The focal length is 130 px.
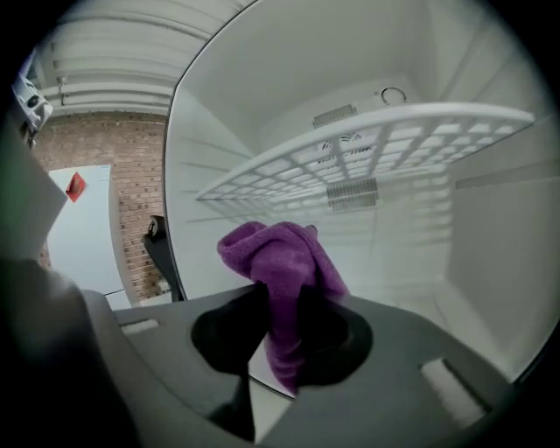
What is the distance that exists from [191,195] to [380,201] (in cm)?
28.6

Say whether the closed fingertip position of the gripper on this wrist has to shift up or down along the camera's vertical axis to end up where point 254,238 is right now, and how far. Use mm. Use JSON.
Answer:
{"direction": "up", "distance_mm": 41}

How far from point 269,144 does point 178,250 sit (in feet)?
0.901

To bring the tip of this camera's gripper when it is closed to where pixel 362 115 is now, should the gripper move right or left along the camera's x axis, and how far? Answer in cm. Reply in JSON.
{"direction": "right", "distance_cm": 5.1}

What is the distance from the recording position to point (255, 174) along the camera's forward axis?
0.379 ft

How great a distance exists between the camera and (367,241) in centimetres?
20.7

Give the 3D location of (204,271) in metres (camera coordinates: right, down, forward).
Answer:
(-0.110, 0.070, 0.161)

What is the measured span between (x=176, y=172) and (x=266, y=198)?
17.0 cm

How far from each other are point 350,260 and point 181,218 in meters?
0.277

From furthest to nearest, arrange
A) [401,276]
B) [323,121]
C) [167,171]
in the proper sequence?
[323,121], [401,276], [167,171]

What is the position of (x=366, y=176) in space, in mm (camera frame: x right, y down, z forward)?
(131, -72, 184)

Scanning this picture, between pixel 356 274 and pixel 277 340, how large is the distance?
195mm

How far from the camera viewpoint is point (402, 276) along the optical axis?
0.176 m

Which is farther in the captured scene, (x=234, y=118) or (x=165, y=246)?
(x=165, y=246)

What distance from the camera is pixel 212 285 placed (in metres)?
0.167

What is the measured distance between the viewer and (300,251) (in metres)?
0.094

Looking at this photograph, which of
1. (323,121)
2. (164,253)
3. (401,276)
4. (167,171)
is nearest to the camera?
(167,171)

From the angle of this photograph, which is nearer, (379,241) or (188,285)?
(188,285)

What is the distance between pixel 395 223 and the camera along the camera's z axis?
18.0 centimetres

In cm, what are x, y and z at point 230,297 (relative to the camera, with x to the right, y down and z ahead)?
(-3.1, 4.5, 6.8)

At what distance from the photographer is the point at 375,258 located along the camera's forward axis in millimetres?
202

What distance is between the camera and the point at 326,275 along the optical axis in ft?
0.290

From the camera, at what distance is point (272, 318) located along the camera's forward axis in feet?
0.287

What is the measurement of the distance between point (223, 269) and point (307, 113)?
329 mm

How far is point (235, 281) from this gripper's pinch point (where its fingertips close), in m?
0.128

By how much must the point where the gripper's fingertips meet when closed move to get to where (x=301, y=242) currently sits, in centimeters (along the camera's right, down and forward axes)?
(2.0, -3.7, -1.1)

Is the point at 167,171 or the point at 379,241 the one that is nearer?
the point at 167,171
